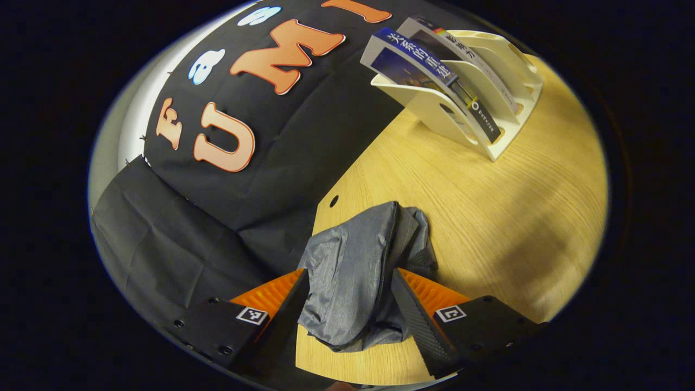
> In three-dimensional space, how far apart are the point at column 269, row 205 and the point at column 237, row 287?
20.3 in.
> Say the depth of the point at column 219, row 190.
28.8 in.
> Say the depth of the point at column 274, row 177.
28.8 in.
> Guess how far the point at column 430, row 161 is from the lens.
13.0 in.
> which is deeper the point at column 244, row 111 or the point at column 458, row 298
The point at column 244, row 111.
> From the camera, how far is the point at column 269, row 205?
32.0 in.
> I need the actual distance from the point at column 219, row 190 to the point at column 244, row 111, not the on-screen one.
18.9 in.
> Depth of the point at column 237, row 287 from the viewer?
24.7 in.
